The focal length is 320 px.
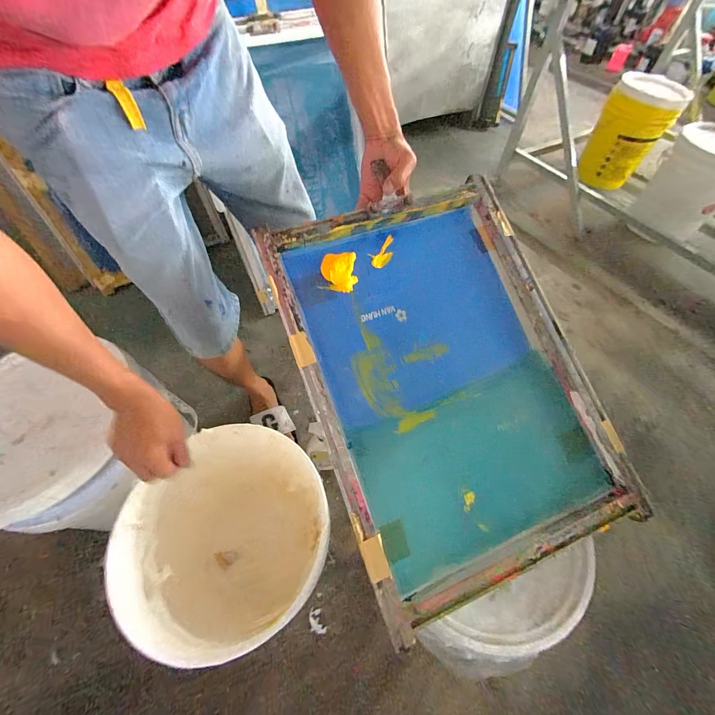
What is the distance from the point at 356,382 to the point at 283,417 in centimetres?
48.5

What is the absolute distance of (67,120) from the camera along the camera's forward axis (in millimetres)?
366

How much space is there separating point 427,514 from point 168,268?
1.652 feet

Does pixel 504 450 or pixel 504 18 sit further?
pixel 504 18

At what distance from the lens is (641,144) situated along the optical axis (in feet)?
5.01

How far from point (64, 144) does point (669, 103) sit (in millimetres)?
2108

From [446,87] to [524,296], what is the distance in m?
1.84

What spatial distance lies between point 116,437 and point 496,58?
2.36 metres

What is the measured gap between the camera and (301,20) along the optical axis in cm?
81.8

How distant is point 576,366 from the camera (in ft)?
1.60

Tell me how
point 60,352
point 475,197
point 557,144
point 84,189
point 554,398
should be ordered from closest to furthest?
1. point 60,352
2. point 84,189
3. point 554,398
4. point 475,197
5. point 557,144

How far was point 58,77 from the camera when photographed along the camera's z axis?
365 mm

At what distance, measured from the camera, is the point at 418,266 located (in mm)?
532

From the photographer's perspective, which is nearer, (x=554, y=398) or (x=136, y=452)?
(x=136, y=452)

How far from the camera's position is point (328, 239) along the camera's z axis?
49.8 centimetres

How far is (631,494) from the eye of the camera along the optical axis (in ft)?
1.46

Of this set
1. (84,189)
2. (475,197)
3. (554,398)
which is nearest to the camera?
(84,189)

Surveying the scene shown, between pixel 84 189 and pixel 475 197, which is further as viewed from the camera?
pixel 475 197

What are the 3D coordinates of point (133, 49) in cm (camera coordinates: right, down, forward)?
(-26.1, -35.9, 37.4)

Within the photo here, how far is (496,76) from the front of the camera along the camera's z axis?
5.822 feet

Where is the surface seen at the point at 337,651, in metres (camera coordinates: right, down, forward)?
(-0.041, 0.605, 0.659)

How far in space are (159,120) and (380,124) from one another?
1.009 ft

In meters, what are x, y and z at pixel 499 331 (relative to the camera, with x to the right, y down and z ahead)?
(0.231, -0.043, 0.523)
